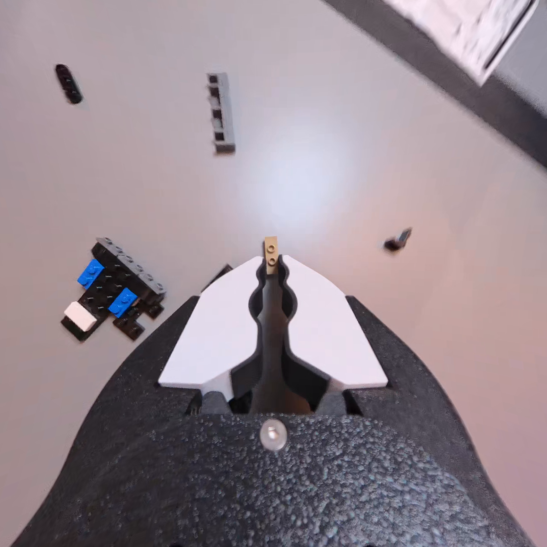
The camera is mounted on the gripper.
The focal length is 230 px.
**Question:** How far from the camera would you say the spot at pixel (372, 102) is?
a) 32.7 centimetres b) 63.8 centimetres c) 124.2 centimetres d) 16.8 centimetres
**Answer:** d

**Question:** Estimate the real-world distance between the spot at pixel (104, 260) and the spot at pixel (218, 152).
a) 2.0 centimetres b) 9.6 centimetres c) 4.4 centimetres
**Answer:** b

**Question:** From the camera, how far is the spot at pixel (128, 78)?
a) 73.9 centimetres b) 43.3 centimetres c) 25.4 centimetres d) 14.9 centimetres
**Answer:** d

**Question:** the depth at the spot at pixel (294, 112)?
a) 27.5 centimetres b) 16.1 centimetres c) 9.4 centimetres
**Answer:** b

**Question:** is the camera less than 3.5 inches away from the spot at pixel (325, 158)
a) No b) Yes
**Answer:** a

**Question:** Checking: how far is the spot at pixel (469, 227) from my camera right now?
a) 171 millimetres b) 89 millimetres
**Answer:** a

